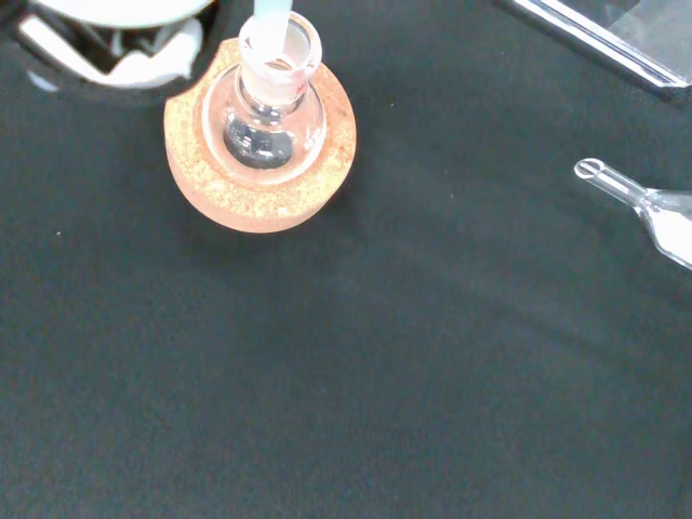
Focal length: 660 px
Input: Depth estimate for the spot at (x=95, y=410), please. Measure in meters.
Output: 0.264 meters.
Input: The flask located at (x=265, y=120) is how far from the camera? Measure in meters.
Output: 0.254 meters.
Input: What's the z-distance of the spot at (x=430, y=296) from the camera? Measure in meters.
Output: 0.310 meters.
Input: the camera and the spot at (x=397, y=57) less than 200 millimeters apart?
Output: No.
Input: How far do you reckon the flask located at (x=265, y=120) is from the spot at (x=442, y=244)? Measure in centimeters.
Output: 10.9 centimeters.
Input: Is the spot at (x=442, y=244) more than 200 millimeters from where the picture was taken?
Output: Yes.
